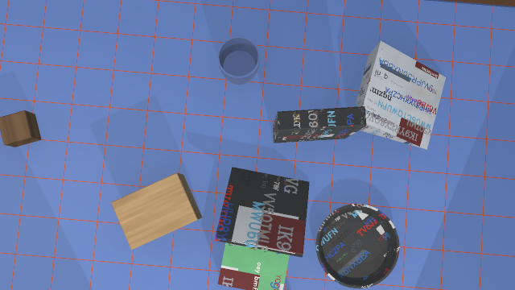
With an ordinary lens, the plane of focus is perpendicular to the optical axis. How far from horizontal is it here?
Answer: Approximately 5 deg
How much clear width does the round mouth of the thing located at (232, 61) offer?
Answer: Approximately 0.030m
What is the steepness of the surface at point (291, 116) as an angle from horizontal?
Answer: Approximately 1 deg
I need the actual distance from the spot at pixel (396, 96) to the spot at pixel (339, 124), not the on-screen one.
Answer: Approximately 0.087m
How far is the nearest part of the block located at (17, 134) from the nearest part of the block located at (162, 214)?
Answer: Approximately 0.084m
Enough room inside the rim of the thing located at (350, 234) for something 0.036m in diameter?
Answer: Yes
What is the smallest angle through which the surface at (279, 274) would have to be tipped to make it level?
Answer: Approximately 0 deg
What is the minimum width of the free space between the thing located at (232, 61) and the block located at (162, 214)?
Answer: Approximately 0.083m
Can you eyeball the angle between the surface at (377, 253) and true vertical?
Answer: Approximately 90 deg
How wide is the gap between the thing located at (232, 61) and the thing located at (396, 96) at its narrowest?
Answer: Approximately 0.084m
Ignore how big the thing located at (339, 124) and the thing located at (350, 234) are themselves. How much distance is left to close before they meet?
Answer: Approximately 0.053m
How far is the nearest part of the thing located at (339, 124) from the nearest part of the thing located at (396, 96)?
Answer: Approximately 0.004m
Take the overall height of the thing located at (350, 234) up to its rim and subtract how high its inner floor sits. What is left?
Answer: Approximately 0.012m
